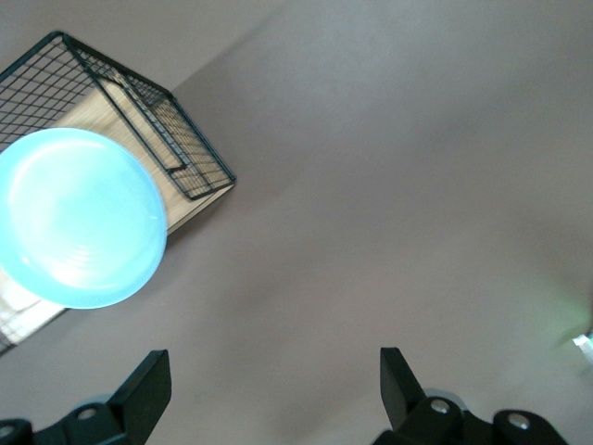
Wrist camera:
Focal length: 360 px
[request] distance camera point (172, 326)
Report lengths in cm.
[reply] It's 57.5 centimetres away.
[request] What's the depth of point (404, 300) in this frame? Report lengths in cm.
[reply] About 57.1 centimetres.
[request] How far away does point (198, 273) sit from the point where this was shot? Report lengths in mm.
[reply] 558 millimetres.
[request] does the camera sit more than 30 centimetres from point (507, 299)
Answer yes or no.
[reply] Yes
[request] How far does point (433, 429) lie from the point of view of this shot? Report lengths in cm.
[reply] Around 9.4 centimetres.
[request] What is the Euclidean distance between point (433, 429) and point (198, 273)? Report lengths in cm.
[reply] roughly 50.2 centimetres
